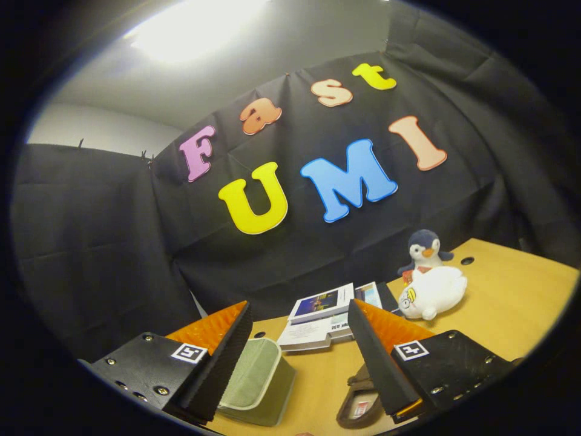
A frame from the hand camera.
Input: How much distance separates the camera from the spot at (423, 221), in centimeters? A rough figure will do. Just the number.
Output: 69
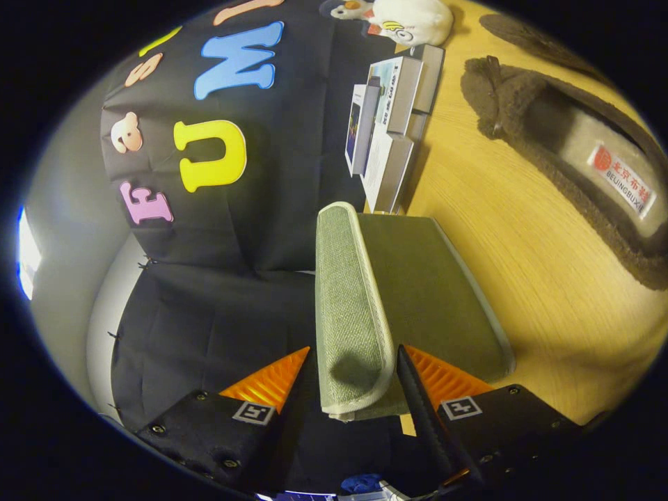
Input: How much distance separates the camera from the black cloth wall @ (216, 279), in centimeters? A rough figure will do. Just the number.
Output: 101
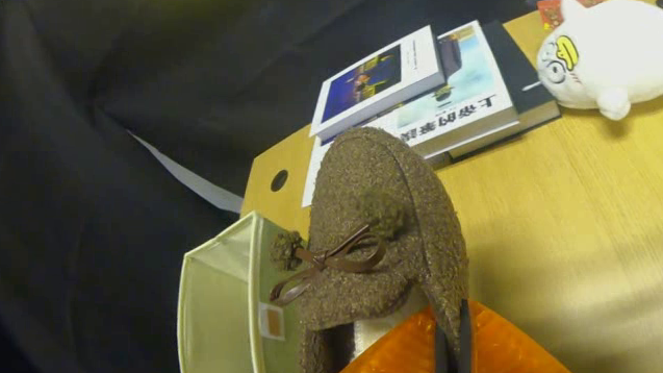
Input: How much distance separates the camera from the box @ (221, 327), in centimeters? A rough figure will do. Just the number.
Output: 46
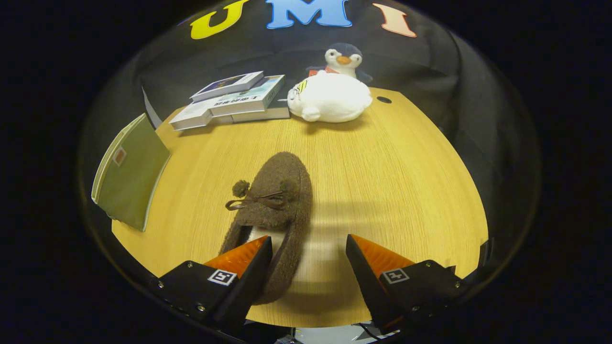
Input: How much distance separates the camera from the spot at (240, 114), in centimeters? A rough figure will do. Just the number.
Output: 34
